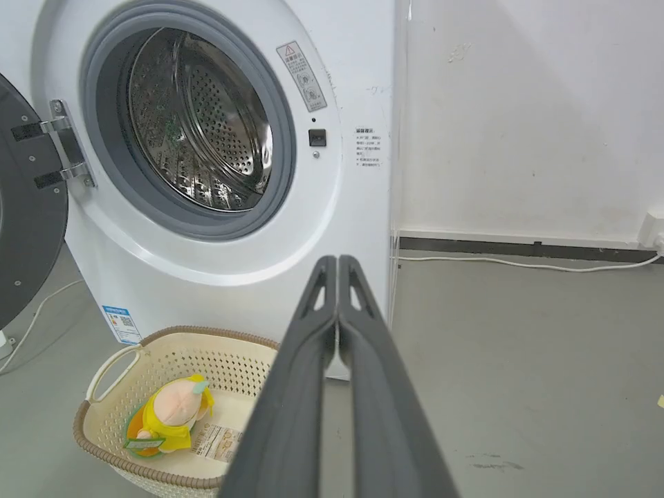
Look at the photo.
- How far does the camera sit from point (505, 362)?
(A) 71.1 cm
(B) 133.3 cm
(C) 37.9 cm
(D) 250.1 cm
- (A) 71.1 cm
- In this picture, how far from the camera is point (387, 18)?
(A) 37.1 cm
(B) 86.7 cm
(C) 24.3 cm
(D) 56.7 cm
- (A) 37.1 cm
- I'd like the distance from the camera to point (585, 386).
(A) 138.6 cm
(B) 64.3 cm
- (B) 64.3 cm
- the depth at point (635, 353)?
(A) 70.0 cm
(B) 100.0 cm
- (A) 70.0 cm
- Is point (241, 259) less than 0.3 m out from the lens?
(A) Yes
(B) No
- (B) No
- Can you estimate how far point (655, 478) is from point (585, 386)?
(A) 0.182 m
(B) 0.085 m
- (A) 0.182 m
